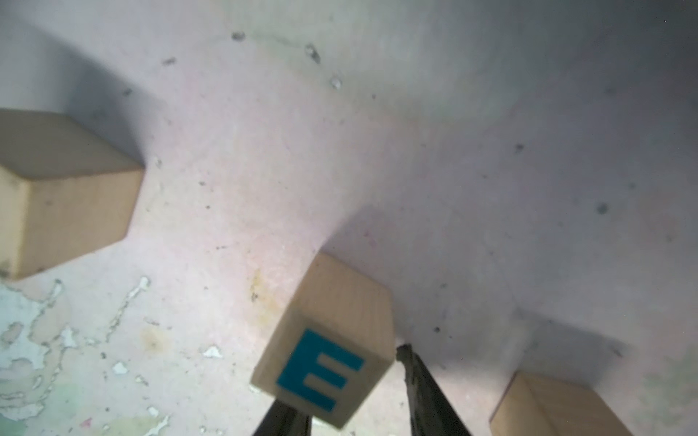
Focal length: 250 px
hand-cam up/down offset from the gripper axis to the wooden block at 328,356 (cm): 3.5 up
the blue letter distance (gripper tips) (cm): 4.2
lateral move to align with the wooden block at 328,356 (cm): 0.6 left
